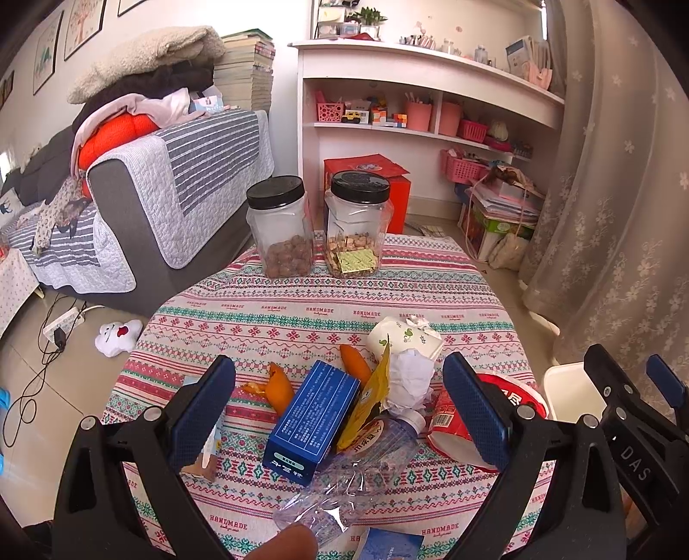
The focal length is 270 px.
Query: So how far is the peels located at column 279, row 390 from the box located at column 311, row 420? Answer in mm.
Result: About 62 millimetres
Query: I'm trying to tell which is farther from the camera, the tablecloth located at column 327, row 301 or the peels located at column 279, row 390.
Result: The tablecloth
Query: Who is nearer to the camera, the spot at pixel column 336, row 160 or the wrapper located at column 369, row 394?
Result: The wrapper located at column 369, row 394
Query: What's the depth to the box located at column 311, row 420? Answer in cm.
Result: About 23.4 centimetres
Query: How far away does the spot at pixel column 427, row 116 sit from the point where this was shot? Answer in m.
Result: About 0.861 metres
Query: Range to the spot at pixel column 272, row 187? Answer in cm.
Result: About 38.6 centimetres
